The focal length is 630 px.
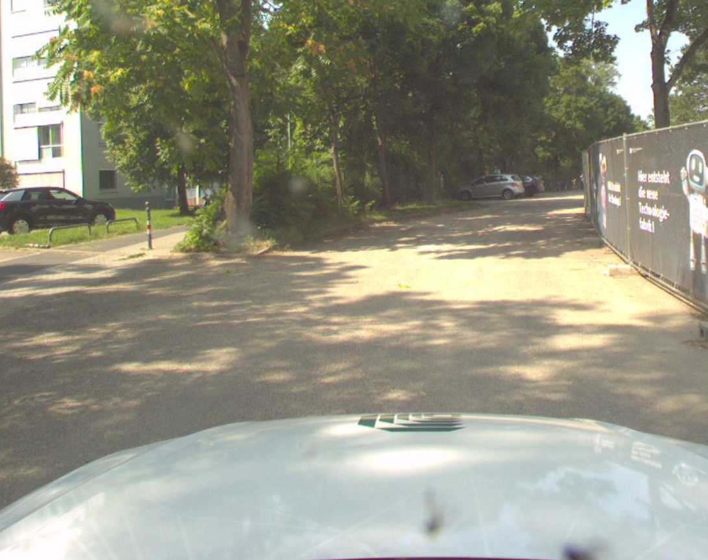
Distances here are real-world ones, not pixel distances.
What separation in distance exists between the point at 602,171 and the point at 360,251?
4.93 metres

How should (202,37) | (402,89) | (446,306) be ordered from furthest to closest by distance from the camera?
(402,89) > (202,37) > (446,306)

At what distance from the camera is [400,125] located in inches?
1039

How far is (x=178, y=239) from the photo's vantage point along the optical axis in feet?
54.0

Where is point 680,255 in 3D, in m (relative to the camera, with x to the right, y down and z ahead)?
(3.56, -0.25, 6.66)

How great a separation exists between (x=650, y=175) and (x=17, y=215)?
18.0 meters

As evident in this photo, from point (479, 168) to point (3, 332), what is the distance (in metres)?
38.7

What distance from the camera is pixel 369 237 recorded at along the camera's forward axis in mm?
15565

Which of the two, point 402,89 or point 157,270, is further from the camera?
point 402,89

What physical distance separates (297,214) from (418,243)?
4487 mm

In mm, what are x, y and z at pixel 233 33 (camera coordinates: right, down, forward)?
(-2385, -4845, 12227)

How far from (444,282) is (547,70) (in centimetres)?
2064

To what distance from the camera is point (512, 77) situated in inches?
963

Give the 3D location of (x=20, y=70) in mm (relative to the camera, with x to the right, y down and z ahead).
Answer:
(-22231, -13925, 42398)

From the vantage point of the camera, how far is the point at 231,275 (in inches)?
412

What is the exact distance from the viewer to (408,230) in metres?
16.7

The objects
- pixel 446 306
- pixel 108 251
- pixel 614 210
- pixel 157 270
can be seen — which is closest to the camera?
pixel 446 306

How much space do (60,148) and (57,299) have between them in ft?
121

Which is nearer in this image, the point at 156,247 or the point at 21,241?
the point at 156,247

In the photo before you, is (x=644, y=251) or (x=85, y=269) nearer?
(x=644, y=251)

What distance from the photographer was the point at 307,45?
14.7m

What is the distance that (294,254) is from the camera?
1268 cm

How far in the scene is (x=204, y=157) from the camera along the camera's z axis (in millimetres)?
14099
